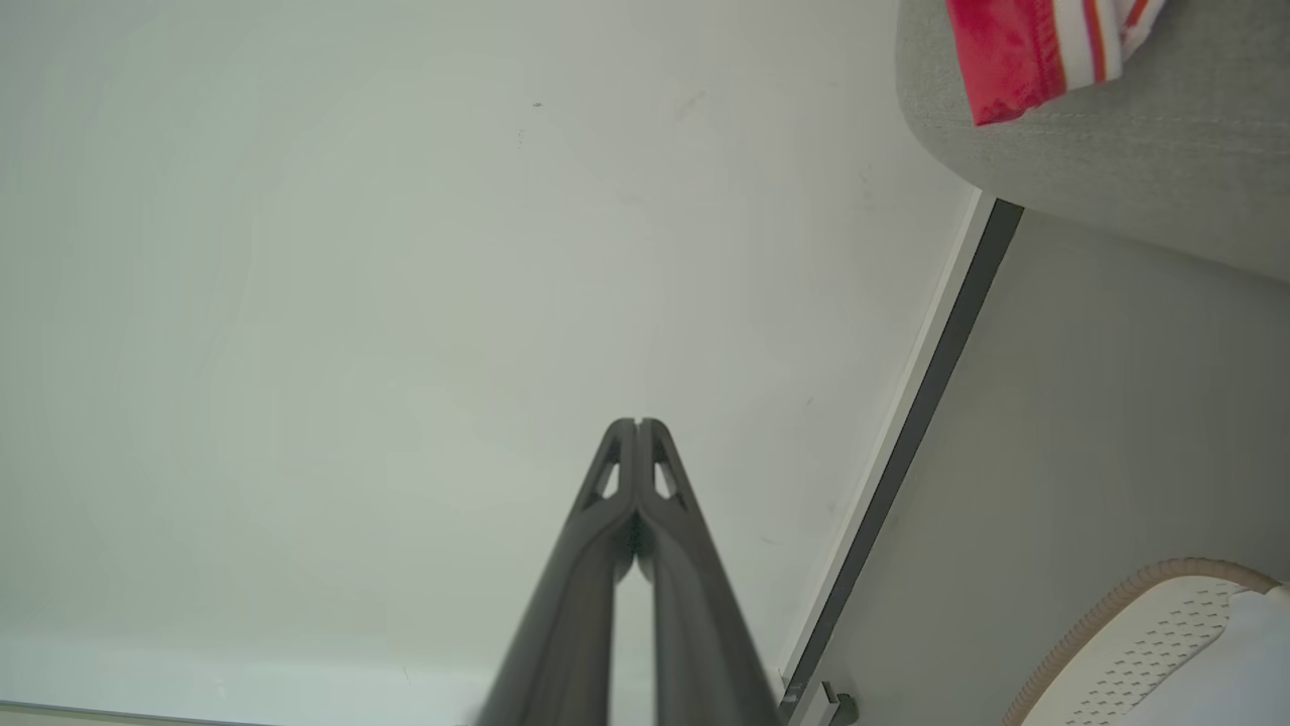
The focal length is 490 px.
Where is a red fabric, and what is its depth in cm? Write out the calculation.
Location: (1005, 31)
Endpoints: (959, 63), (1058, 46)
Size in pixels = sqrt((1058 - 959)^2 + (63 - 46)^2) = 100 px
Physical size: about 3.7 cm
Distance from the camera = focal length * physical size / size in pixels = 490 * 3.7 / 100 = 18.1 cm
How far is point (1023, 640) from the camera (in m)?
0.562
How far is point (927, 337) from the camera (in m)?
0.669
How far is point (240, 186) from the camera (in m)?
0.535
